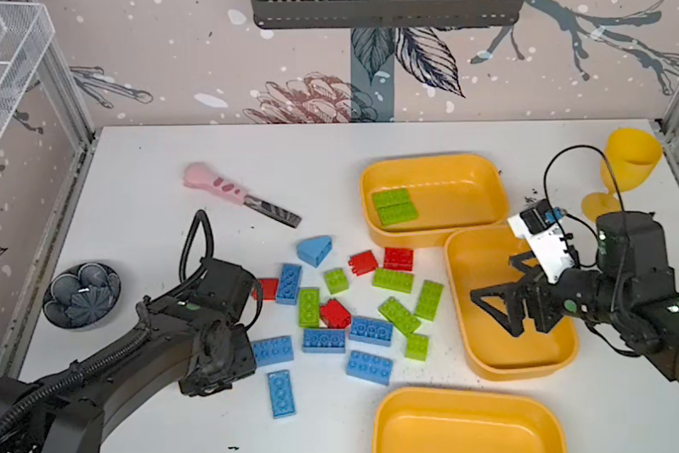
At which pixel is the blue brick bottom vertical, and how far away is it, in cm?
(280, 387), 89.9 cm
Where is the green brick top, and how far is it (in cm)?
(404, 283), 100.7 cm
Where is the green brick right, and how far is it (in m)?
(431, 294), 1.002 m
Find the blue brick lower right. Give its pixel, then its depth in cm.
(364, 365), 91.0 cm
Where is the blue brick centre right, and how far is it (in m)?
(364, 330), 0.949 m
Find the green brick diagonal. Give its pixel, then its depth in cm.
(393, 309), 98.2 cm
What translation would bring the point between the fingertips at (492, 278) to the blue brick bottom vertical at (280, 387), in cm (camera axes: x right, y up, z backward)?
-29.0, -17.0, -7.6
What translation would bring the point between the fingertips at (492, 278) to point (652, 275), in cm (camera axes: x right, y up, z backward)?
12.3, 3.1, 18.2
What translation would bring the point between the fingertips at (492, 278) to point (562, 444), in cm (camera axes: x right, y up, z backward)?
10.2, -23.2, -2.7
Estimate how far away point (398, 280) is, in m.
1.016
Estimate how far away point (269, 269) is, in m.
1.036
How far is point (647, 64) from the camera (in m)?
1.192
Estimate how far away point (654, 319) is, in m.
0.597
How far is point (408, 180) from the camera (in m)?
1.158
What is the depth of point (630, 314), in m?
0.630
